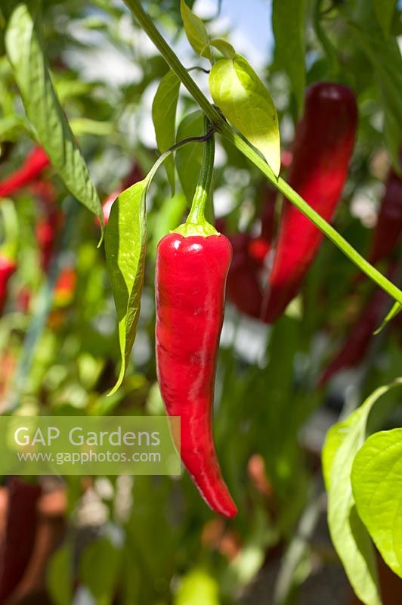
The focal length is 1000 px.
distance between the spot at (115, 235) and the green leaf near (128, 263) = 1.3 cm
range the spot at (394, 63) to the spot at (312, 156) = 6.0 cm
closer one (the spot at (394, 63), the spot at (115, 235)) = the spot at (115, 235)
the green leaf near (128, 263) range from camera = 39.1 cm
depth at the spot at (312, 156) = 50.8 cm
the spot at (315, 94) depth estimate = 50.9 cm
